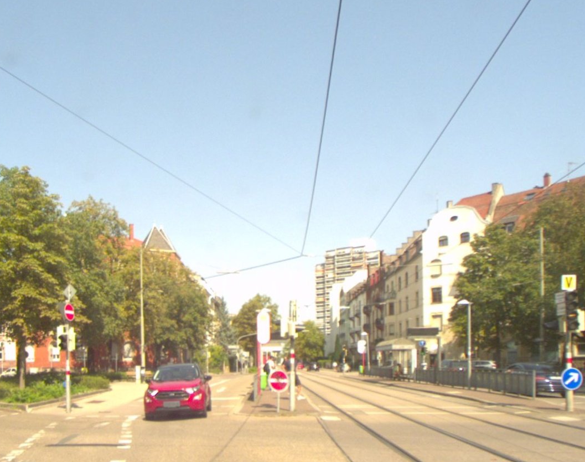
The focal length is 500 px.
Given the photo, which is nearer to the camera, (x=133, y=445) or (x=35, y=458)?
(x=35, y=458)

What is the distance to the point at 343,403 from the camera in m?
19.3

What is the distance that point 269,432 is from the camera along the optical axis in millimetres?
11031

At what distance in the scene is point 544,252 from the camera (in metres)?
37.9

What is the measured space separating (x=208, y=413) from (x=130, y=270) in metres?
27.0

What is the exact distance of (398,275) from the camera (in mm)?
82524

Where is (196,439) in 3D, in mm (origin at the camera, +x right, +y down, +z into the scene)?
(-2039, 4348, 10060)

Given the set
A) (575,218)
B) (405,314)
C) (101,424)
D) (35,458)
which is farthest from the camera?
(405,314)

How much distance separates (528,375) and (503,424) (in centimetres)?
675

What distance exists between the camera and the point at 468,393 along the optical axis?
22.4m

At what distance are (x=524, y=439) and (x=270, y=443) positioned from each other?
17.3 ft

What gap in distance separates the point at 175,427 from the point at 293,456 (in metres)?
4.79

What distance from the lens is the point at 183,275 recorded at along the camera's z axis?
6198 centimetres

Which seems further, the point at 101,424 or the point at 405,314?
the point at 405,314

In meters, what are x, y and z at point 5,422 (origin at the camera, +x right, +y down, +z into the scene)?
(-8.52, 5.40, 12.85)

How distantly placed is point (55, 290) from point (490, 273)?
122 feet

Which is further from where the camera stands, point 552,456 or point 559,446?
point 559,446

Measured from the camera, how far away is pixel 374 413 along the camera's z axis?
1573cm

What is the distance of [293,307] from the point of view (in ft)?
50.1

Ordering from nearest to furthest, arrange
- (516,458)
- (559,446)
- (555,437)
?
(516,458) → (559,446) → (555,437)

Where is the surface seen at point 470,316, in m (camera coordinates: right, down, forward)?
(15.31, 7.91, 49.51)

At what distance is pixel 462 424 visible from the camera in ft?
43.2

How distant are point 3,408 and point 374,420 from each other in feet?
44.0
